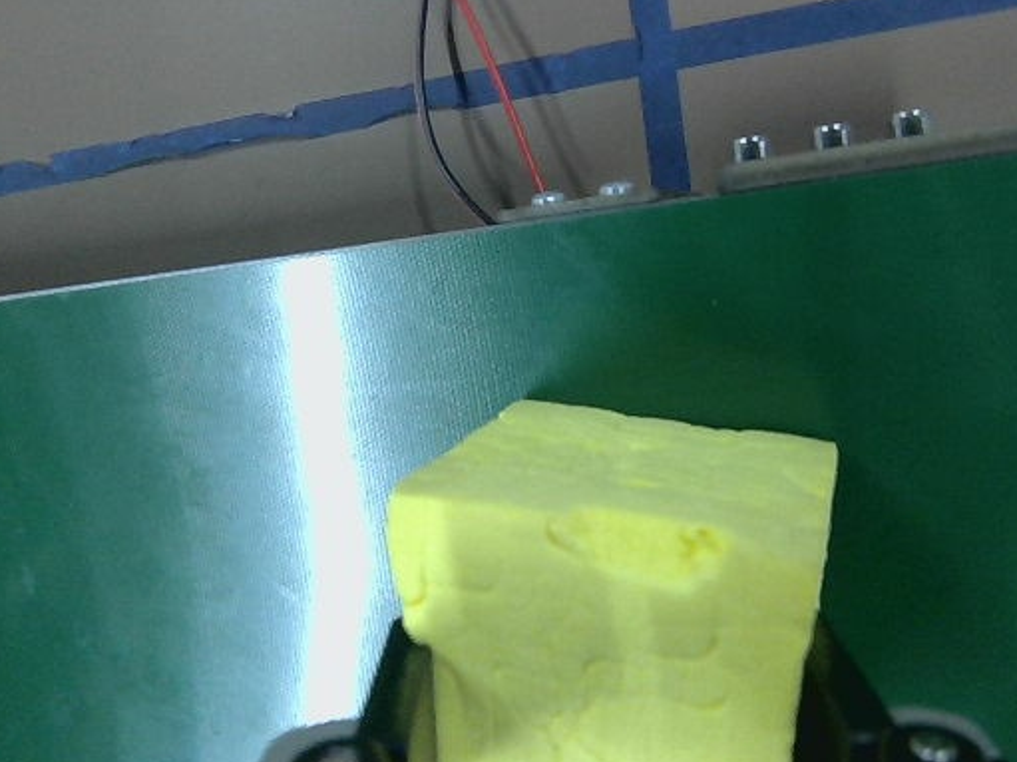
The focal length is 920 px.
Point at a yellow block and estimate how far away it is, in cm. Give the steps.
Location: (608, 575)
Edges: (405, 603), (816, 603)
Size in the image = 816 - 405 = 411 px
Real size ~ 6.0 cm
Depth = focal length * real size / size in the image = 920 * 6.0 / 411 = 13.4 cm
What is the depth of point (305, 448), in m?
0.201
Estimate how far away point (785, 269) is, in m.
0.169
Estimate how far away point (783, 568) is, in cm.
12.5
